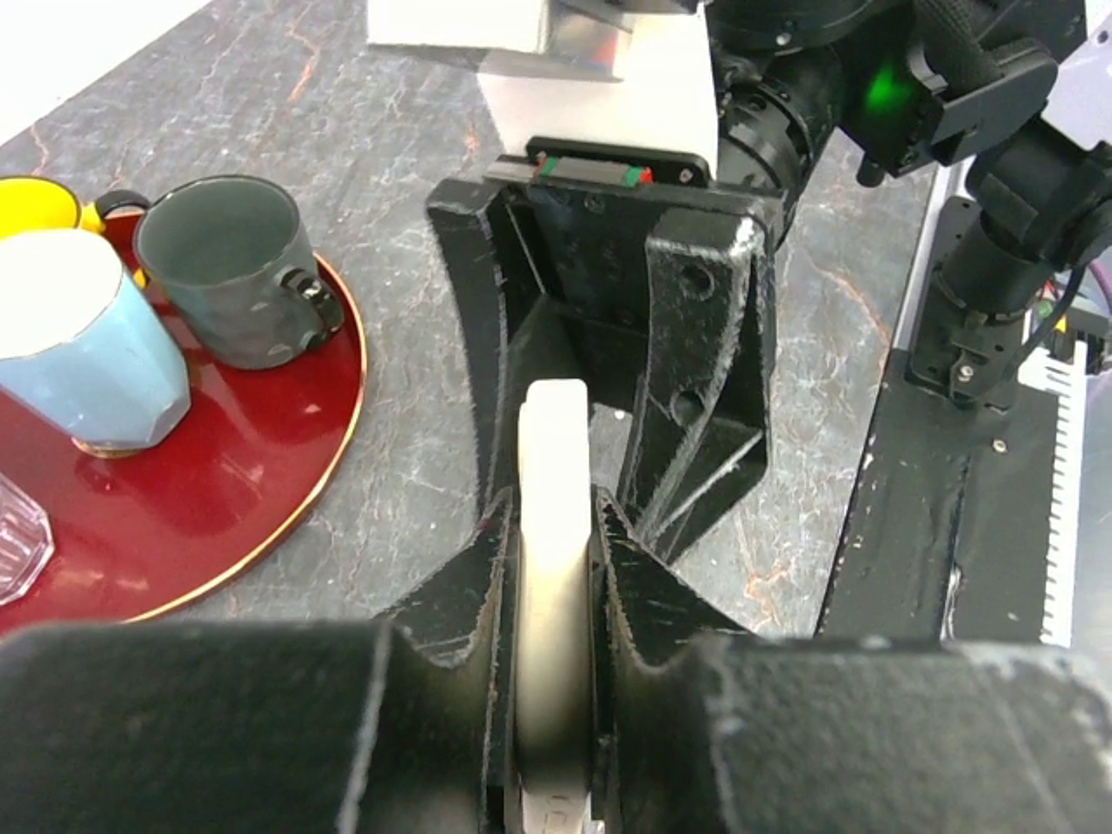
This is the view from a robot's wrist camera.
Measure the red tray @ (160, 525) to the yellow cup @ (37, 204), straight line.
20.4 cm.

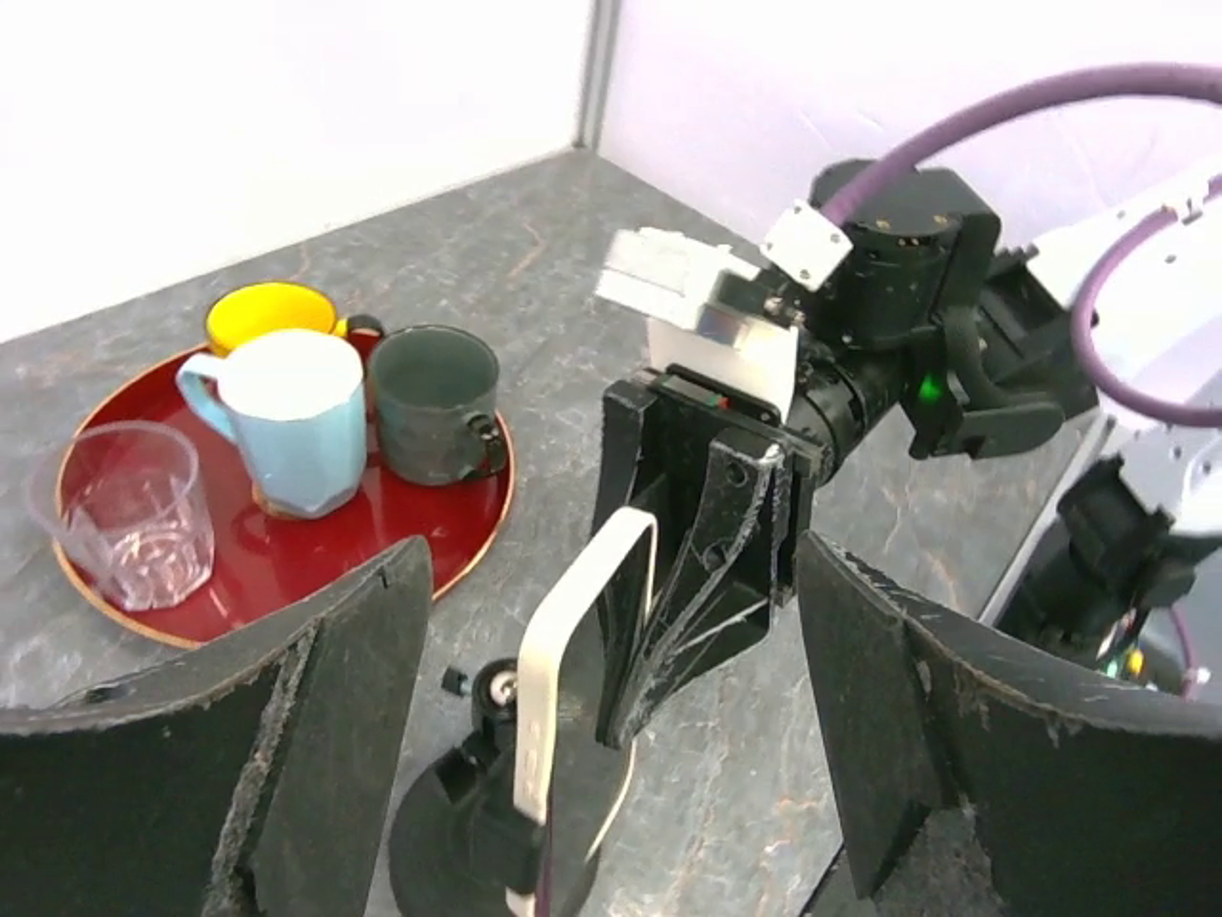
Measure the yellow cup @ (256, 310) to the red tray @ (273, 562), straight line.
18.6 cm.

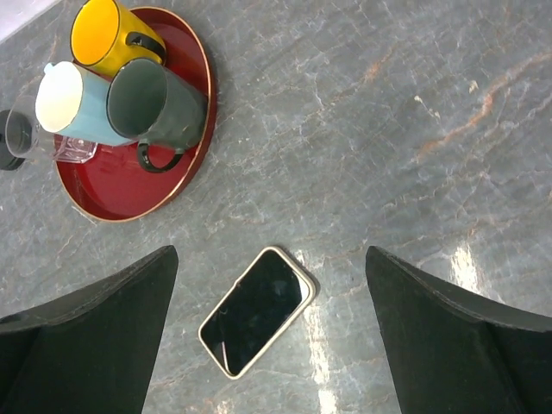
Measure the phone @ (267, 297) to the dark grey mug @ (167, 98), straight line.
23.6 cm.

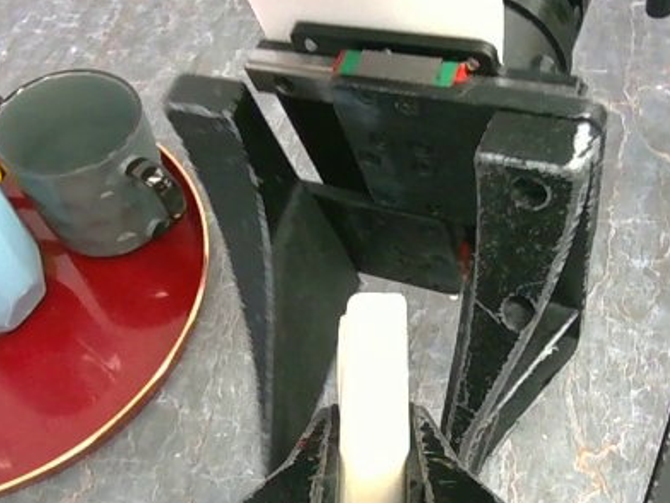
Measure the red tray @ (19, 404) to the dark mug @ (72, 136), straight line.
17.5 cm.

